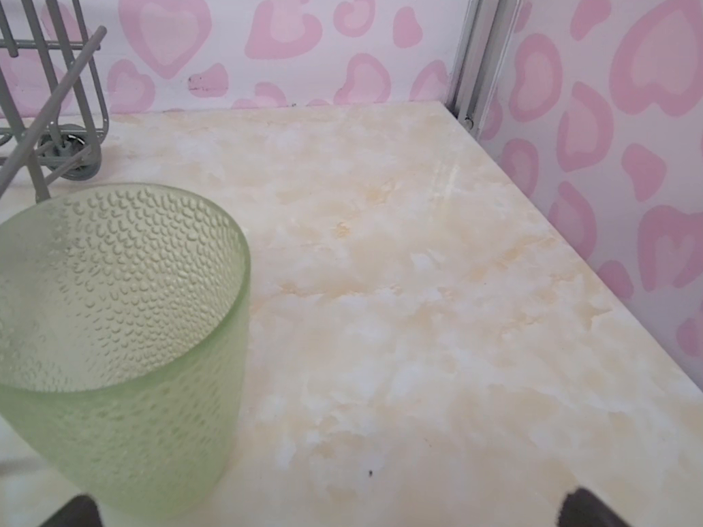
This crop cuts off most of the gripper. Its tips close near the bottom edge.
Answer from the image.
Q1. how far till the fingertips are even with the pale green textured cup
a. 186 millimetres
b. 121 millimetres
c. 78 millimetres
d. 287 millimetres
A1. c

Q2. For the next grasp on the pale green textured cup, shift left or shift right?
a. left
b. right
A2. a

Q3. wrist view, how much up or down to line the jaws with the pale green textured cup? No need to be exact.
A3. up by 2 millimetres

